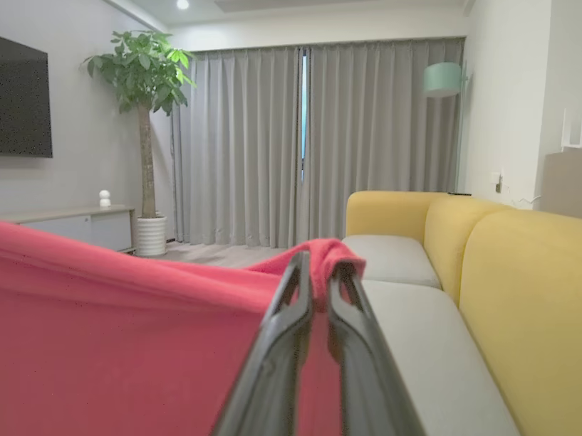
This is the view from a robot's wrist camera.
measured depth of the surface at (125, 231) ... 2.9 metres.
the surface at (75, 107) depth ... 2.8 metres.
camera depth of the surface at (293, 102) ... 3.6 metres.
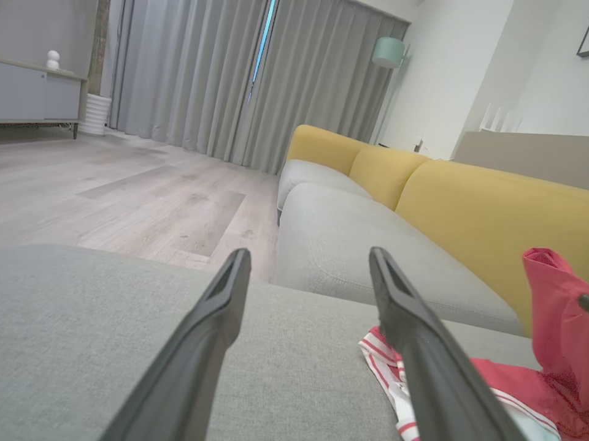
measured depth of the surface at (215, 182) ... 2.5 metres.
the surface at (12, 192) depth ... 1.3 metres.
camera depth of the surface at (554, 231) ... 0.7 metres.
